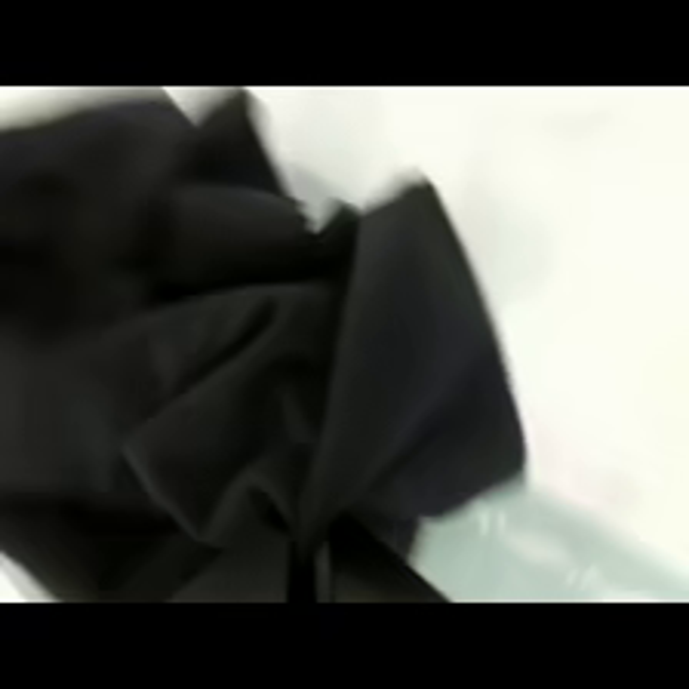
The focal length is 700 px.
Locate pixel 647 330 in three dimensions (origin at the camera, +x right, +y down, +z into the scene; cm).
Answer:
(10.5, -1.6, 21.4)

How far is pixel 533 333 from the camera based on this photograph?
238 millimetres

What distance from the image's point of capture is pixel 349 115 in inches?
10.66

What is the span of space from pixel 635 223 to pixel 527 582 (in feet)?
0.428

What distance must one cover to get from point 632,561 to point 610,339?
72 mm

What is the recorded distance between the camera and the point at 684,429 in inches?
8.40

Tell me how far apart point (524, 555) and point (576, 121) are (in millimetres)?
148

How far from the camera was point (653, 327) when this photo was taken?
21.3 centimetres

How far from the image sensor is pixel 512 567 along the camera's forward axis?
26.0 cm

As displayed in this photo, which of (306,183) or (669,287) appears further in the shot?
(306,183)

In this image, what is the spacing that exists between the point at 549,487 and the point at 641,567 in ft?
0.122

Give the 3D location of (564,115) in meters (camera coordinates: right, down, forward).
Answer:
(0.080, -0.081, 0.214)

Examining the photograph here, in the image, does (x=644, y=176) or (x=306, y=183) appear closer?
(x=644, y=176)

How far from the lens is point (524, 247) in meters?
0.234

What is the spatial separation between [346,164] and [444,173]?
45 mm

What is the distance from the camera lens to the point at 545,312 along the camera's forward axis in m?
0.234

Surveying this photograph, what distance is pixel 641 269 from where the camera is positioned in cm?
21.1

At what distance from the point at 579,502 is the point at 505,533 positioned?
0.106 feet

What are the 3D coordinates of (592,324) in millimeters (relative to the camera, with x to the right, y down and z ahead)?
(93, -19, 225)

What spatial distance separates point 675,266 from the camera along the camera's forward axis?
0.205 meters
